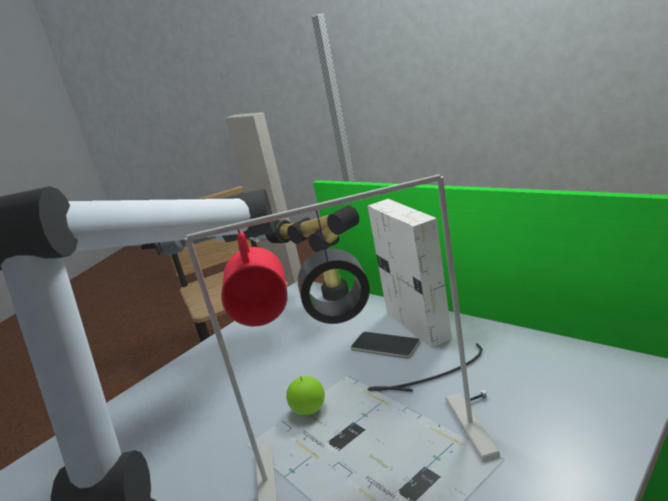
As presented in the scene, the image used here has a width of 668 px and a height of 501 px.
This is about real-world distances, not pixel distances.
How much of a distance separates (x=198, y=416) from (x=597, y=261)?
0.898 meters

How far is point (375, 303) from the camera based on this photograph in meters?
1.391

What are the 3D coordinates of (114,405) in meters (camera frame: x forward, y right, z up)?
(1.194, -0.487, -0.344)

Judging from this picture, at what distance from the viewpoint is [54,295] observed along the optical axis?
2.358ft

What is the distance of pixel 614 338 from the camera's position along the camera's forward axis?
119.4cm

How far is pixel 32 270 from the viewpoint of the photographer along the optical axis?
0.702 meters

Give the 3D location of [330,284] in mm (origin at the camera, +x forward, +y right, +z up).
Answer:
(1444, -10, -91)

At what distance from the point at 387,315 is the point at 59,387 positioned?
78.2 cm

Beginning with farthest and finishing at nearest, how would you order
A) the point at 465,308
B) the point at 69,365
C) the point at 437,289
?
the point at 465,308
the point at 437,289
the point at 69,365

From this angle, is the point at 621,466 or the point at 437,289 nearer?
the point at 621,466

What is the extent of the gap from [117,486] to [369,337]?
628mm

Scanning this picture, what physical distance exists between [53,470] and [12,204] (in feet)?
1.984

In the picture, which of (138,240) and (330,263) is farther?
(138,240)

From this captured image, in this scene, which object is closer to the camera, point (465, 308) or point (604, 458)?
point (604, 458)

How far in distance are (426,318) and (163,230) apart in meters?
0.562

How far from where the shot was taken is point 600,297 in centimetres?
117.7

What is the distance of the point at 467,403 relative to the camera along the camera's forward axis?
0.899 m

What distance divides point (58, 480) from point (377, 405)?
21.23 inches

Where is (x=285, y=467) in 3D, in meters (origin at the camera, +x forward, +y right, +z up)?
(0.919, -0.083, -0.370)

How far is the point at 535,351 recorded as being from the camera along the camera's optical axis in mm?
1080

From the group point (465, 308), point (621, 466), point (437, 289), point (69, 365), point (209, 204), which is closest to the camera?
point (69, 365)

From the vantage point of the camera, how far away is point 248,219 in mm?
1109

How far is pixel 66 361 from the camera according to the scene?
2.384ft
